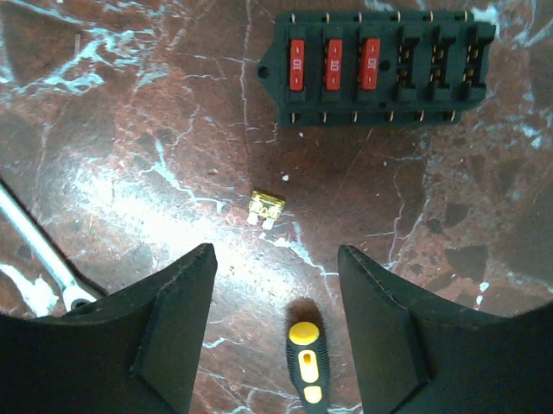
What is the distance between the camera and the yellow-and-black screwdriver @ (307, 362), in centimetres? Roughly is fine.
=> Maybe 19 centimetres.
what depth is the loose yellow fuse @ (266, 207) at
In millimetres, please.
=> Approximately 190 millimetres.
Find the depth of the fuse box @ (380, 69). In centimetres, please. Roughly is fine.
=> Roughly 15 centimetres.
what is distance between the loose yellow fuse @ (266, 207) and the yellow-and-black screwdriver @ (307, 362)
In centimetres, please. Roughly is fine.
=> Roughly 9 centimetres in a straight line.
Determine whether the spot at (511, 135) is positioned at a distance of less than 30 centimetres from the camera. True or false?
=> true
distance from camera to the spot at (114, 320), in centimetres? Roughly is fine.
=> The camera is 6 centimetres from the spot at (114, 320).
